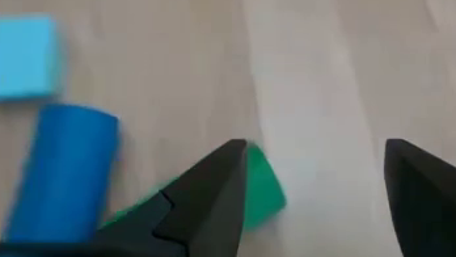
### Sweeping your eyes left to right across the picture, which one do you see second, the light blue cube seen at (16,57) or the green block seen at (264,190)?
the green block

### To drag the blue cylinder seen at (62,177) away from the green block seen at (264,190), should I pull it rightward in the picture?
no

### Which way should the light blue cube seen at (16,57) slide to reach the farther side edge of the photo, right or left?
right

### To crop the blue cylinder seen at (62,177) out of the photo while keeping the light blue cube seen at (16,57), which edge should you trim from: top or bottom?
bottom

